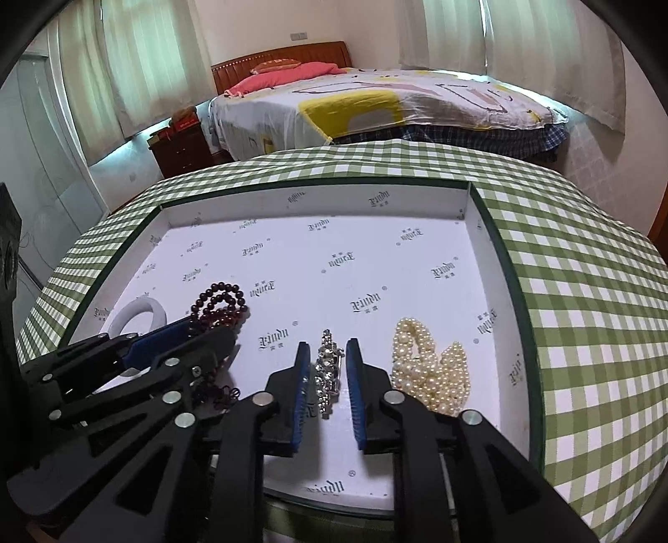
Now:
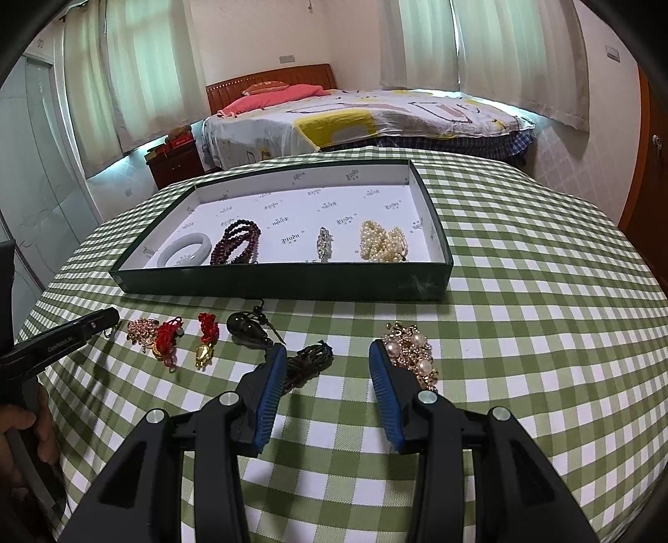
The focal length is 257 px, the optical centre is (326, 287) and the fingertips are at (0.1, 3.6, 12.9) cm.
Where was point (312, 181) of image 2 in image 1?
[316, 205]
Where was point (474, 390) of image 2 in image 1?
out of view
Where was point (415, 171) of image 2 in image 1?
[478, 201]
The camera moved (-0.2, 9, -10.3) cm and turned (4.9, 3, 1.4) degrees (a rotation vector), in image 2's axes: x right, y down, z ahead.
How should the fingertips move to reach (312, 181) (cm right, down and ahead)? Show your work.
In image 1: (316, 205)
Lens distortion: too large to triangulate
Depth by eye ≈ 32.7 cm
Right of the camera ≈ -1.9 cm
Down from the camera ≈ -14.3 cm
Offset = (right, down, depth) - fingertips = (-1.9, -14.3, 32.7) - (0.1, 3.6, 12.9) = (-2.0, -17.9, 19.8) cm
If I closed now, would that point be between the fingertips? no
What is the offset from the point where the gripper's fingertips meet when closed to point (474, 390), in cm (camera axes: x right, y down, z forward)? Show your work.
In image 1: out of view, so can't triangulate
Depth by eye ≈ 12.0 cm
Right of the camera ≈ 8.4 cm
Down from the camera ≈ 5.9 cm
Offset = (right, down, depth) - fingertips = (8.4, 5.9, 12.0) - (0.1, 3.6, 12.9) = (8.3, 2.3, -0.9) cm
If I closed now, would that point be between the fingertips? no
